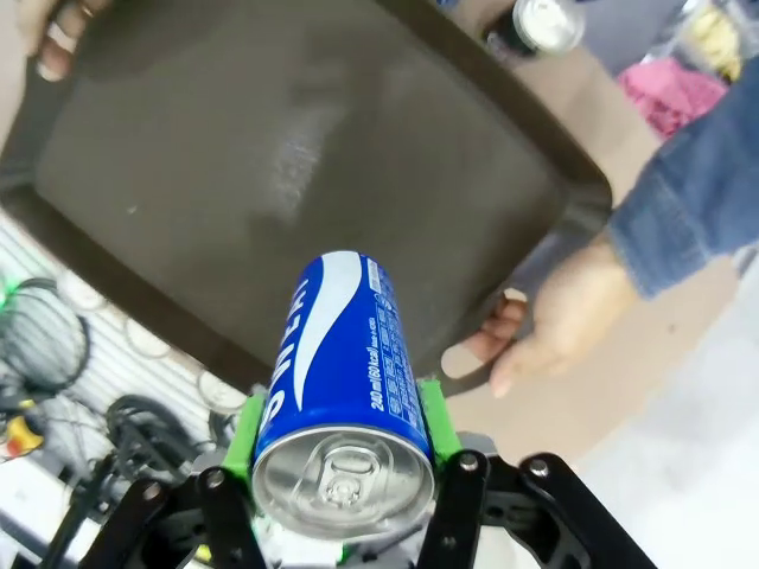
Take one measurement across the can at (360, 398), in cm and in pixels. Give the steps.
Real size ≈ 4.4 cm
Edge pixels: (270, 385), (420, 407)
Size in the image = √((420 − 270)² + (407 − 385)²) = 152 px
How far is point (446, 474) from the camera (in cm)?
9.5
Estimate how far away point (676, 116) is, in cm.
105.3
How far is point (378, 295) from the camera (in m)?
0.171
